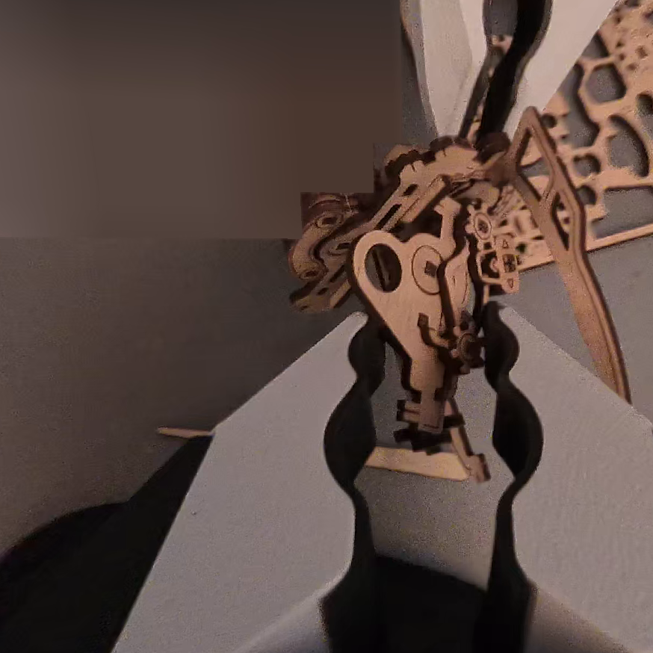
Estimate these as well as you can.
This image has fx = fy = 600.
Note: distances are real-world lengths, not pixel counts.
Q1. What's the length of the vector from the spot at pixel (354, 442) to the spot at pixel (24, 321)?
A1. 17.3 centimetres.

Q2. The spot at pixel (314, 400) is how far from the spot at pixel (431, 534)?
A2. 11.1 centimetres.

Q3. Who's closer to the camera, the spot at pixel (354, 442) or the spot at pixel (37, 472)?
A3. The spot at pixel (354, 442).

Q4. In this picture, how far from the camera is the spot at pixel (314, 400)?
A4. 10.4 centimetres.

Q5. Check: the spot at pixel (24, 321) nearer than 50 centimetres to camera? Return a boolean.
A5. True

